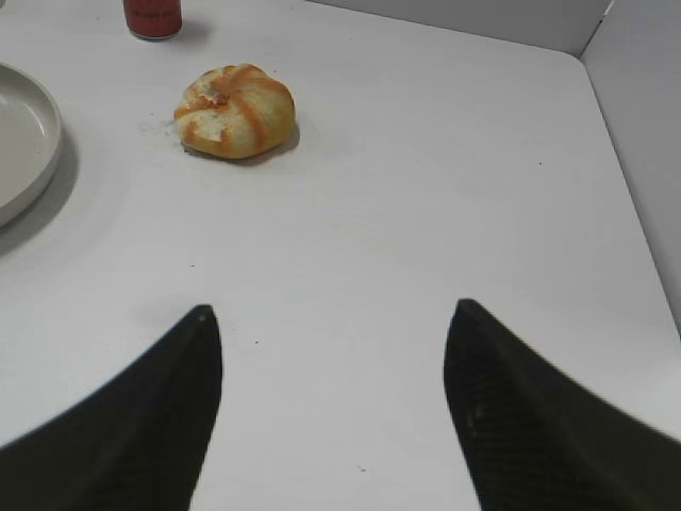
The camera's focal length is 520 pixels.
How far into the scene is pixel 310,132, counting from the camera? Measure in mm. 448 millimetres.
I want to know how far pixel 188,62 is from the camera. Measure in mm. 499 millimetres.
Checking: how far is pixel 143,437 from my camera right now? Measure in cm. 6.9 centimetres.
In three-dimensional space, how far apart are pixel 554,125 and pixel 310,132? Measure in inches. 9.0 inches.
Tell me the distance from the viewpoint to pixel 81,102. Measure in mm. 450 millimetres.
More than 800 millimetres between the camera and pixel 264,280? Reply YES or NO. NO.
